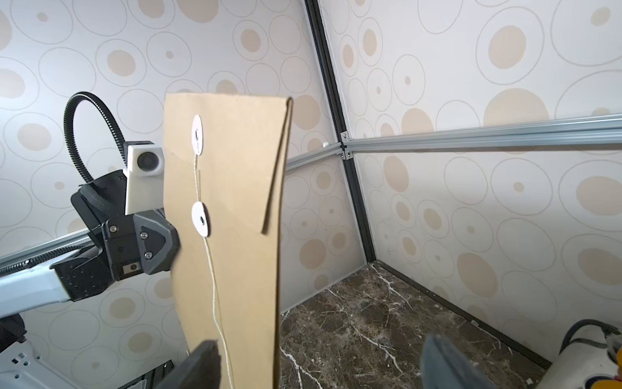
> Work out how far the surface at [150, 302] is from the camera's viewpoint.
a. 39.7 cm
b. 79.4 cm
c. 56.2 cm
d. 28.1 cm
b. 79.4 cm
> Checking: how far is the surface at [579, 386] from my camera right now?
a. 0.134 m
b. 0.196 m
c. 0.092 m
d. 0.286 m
d. 0.286 m
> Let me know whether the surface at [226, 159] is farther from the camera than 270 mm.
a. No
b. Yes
a. No
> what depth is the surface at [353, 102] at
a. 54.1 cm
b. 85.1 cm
b. 85.1 cm
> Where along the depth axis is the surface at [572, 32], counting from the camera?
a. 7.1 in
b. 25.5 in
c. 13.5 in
c. 13.5 in
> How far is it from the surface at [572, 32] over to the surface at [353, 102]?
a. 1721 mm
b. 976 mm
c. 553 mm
c. 553 mm
